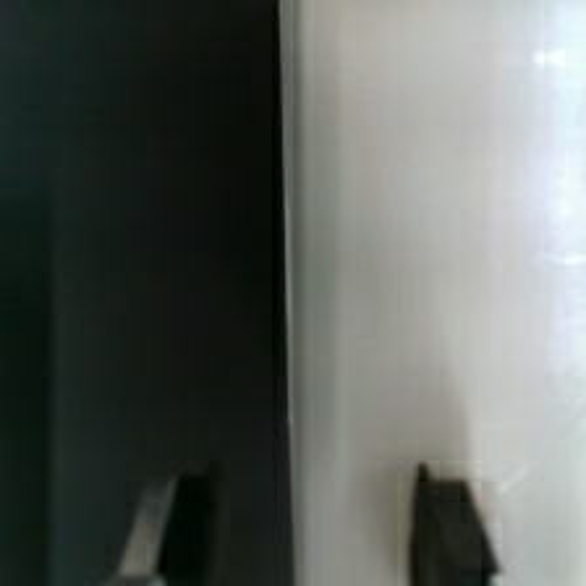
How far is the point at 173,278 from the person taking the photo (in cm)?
17.4

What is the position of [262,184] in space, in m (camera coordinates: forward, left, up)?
(0.169, 0.014, 0.024)

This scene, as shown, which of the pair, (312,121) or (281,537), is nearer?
(312,121)

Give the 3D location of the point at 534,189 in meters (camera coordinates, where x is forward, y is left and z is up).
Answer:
(0.167, -0.096, 0.022)

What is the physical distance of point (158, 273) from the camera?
0.173 metres

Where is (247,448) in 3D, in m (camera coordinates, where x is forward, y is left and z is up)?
(0.184, 0.022, -0.040)

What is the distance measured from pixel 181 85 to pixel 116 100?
2.6 cm

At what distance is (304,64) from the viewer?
163 millimetres

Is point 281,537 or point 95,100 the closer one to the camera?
point 95,100

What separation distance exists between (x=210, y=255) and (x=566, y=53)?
0.150 metres

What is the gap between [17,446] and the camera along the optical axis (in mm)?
181

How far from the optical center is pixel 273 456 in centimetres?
17.8

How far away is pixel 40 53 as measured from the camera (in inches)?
6.24

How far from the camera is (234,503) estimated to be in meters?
0.186

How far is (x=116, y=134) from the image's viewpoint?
16.4cm

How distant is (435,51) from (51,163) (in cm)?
15.4

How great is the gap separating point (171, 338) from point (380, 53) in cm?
10.9

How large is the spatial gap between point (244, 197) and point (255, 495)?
7.5 cm

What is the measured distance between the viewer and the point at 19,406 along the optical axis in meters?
0.178
